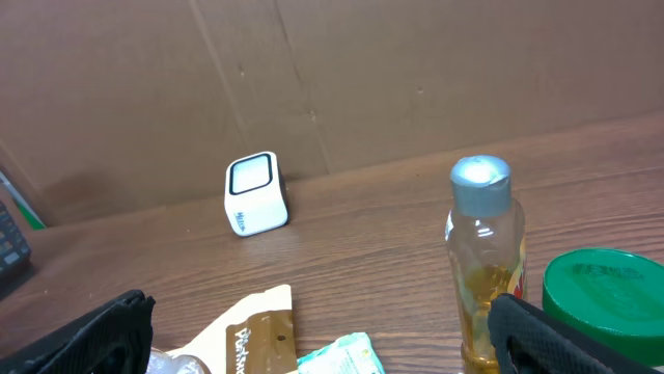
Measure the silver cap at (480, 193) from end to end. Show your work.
Physical size ≈ 3.4 cm
Endpoints: (480, 155), (480, 216)
Size in the image = 216 − 155 = 61 px
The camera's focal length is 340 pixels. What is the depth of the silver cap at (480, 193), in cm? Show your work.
Depth = focal length × physical size / size in the image = 340 × 3.4 / 61 = 19.0 cm
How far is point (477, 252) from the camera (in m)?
0.188
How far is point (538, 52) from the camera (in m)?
0.496
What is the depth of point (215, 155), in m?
0.688
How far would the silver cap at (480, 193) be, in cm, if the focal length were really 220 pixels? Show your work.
Depth = focal length × physical size / size in the image = 220 × 3.4 / 61 = 12.3 cm
